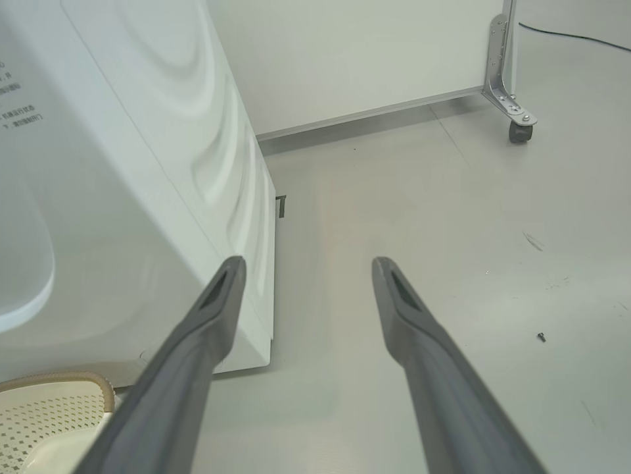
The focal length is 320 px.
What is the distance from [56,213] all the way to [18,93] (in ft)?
0.298

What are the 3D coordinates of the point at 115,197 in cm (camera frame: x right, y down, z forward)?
(-14.4, -2.8, 22.3)

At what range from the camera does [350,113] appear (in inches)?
32.30

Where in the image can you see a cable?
(615,46)

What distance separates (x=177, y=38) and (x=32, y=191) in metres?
0.232

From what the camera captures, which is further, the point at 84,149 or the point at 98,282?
the point at 98,282

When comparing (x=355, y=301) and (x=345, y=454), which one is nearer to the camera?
(x=345, y=454)

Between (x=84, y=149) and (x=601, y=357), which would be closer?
(x=84, y=149)

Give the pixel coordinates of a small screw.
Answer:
(541,336)

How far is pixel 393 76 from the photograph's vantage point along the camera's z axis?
0.761m

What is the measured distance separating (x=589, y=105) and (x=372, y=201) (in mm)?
591

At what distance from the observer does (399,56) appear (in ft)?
2.393

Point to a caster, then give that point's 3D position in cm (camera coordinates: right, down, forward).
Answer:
[523,132], at (44.3, -22.2, 70.9)

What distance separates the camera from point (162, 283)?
296mm

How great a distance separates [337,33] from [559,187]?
21.04 inches

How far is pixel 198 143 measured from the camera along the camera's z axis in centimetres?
34.7

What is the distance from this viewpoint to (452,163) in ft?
2.395

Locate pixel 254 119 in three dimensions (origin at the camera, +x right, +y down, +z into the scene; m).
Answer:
(-0.153, -0.294, 0.806)

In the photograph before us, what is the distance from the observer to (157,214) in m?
0.245

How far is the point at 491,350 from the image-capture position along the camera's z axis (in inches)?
17.50
